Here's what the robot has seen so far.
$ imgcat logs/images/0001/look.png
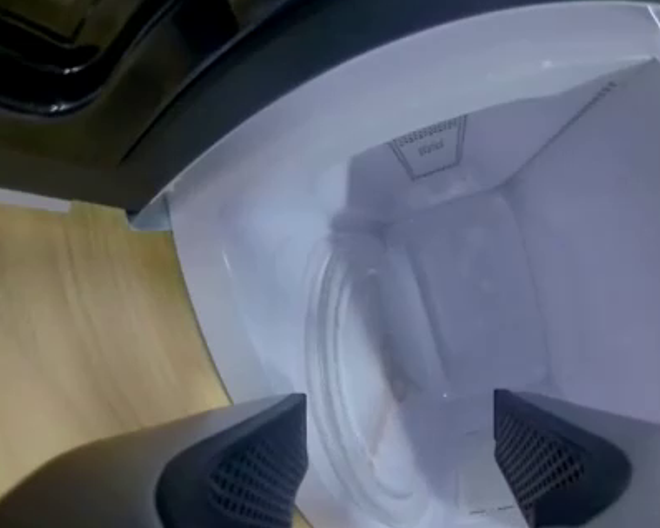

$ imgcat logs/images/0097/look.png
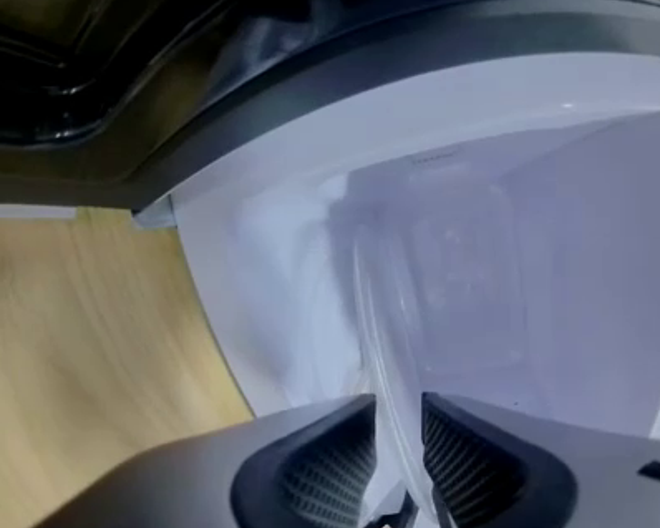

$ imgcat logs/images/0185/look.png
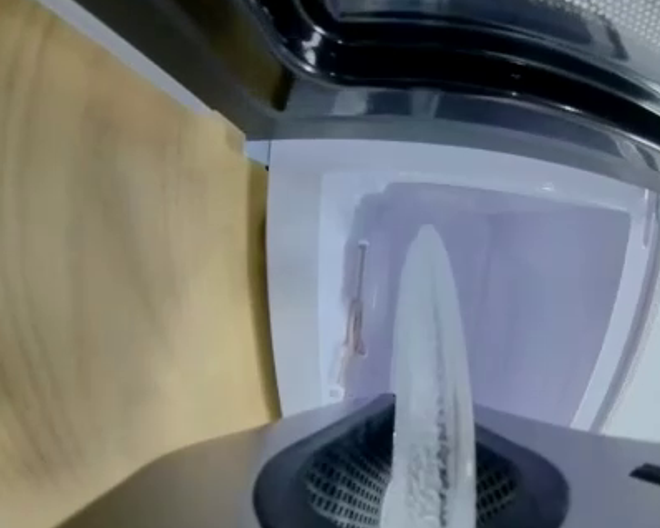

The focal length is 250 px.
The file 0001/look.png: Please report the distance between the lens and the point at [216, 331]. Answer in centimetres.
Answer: 10.1 centimetres
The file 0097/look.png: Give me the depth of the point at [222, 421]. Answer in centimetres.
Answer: 12.7 centimetres
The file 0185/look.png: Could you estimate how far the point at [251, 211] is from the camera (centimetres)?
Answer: 14.6 centimetres
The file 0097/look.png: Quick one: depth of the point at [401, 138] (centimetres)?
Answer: 7.2 centimetres
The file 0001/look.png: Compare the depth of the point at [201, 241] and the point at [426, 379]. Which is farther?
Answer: the point at [426, 379]
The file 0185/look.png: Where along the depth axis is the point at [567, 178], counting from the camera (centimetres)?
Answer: 8.5 centimetres
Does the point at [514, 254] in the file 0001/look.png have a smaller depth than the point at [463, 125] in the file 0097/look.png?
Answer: no
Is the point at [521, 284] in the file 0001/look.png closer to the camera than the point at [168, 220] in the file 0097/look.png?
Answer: no
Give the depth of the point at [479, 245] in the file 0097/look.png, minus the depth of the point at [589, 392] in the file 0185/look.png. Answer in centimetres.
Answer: 20.1 centimetres
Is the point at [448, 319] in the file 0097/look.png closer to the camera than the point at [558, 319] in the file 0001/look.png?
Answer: no
